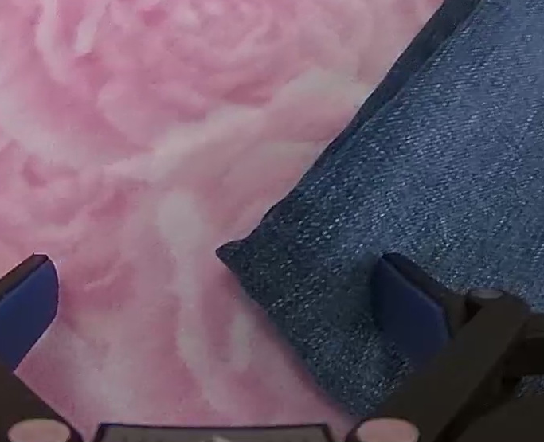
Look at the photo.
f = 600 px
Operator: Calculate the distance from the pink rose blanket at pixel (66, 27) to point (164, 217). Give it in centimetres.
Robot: 8.4
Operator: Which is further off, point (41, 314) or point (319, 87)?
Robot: point (319, 87)
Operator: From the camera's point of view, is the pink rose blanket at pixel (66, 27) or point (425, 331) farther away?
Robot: pink rose blanket at pixel (66, 27)
